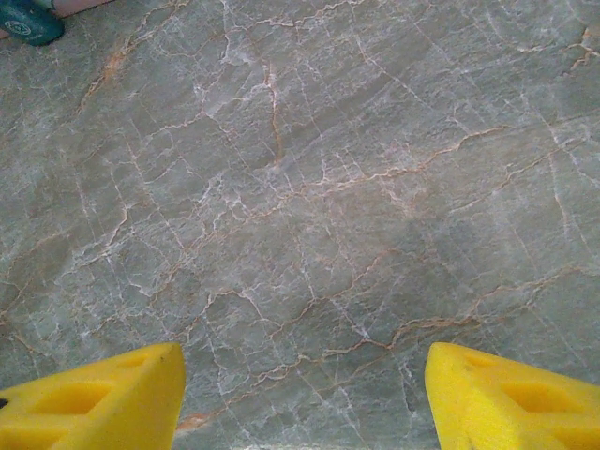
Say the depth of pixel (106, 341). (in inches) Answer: 6.5 in
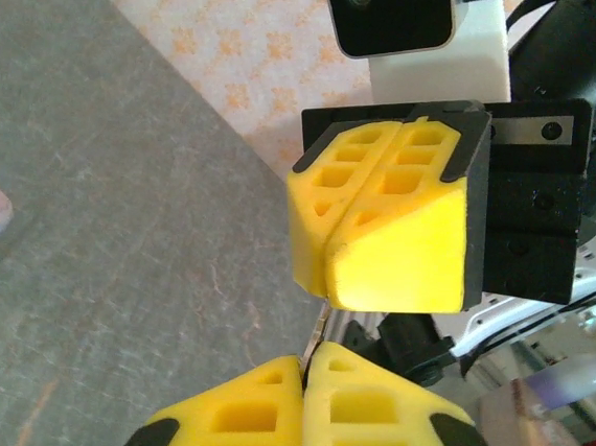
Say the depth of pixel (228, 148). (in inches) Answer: 27.6 in
